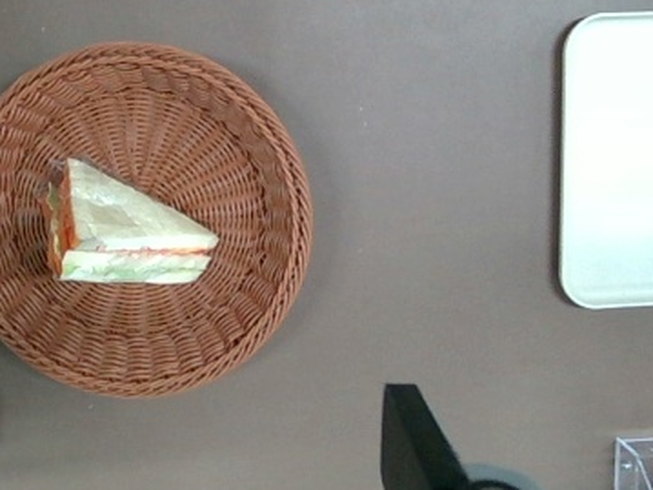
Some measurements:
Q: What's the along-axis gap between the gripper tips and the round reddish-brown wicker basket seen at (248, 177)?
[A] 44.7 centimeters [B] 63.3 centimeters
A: [A] 44.7 centimeters
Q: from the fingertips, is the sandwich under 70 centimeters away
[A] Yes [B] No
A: [A] Yes
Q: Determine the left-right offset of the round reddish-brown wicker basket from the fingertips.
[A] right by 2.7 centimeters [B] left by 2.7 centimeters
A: [A] right by 2.7 centimeters
